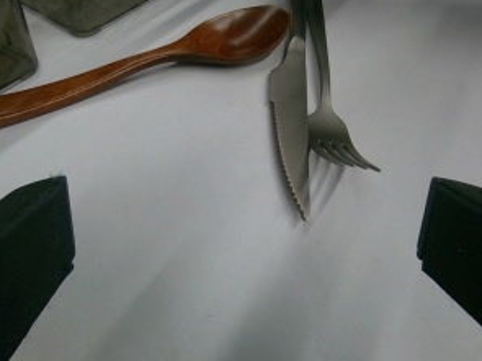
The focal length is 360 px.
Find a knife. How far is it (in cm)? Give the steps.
Location: (286, 75)
Edge pixels: (270, 95), (306, 94)
Size in the image = √((306 - 270)² + (95 - 94)²) = 36 px
True size ≈ 2.0 cm
Distance = focal length × true size / size in the image = 360 × 2.0 / 36 = 20.0 cm
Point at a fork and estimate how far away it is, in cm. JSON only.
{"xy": [330, 139], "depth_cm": 17.9}
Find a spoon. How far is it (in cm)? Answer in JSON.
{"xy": [234, 38], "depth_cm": 19.9}
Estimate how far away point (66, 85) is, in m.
0.177
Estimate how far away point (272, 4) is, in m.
0.258
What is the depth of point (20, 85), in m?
0.182
